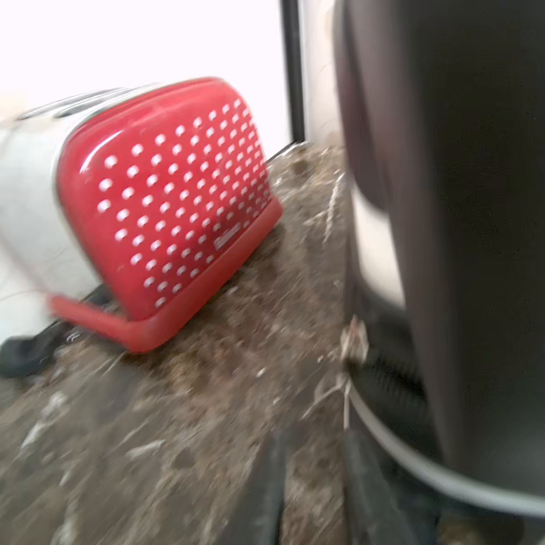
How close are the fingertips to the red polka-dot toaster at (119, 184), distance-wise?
24.2 centimeters
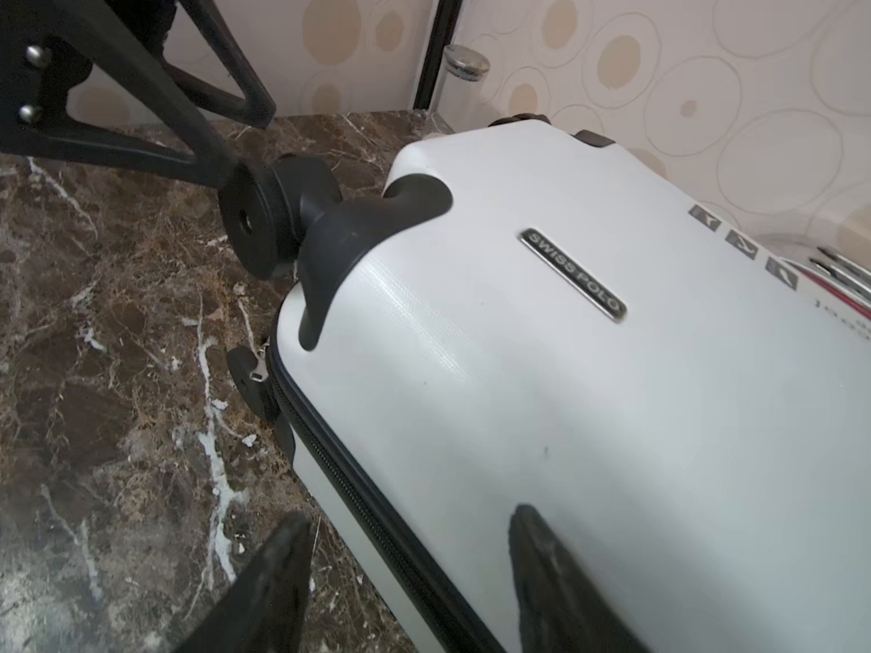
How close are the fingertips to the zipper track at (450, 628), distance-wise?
10.3 centimeters
